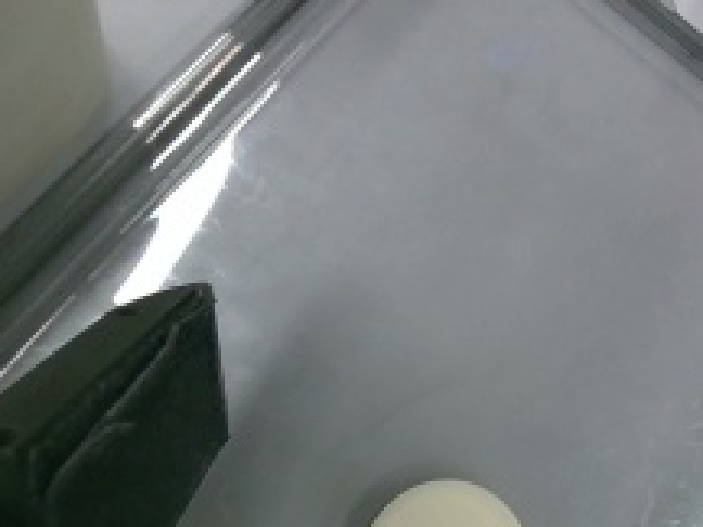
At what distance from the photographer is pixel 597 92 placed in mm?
173

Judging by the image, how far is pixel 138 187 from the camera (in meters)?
0.150

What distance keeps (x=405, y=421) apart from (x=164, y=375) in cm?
7.5

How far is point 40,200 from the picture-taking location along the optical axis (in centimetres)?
14.6

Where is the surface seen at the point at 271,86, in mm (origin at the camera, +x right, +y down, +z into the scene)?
(-17, -39, 160)

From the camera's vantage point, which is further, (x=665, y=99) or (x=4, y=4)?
(x=665, y=99)

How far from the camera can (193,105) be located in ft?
0.512

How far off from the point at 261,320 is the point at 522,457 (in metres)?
0.062

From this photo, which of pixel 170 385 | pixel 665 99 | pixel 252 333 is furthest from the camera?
pixel 665 99

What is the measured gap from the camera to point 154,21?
0.161 m

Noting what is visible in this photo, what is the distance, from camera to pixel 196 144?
154 millimetres

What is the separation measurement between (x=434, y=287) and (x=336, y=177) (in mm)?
32

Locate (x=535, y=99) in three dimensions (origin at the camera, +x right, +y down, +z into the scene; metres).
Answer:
(0.046, -0.041, 0.170)

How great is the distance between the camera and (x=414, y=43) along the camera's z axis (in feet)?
0.552

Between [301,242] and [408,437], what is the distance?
46 millimetres

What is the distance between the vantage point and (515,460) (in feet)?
0.484

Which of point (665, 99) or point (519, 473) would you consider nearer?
point (519, 473)
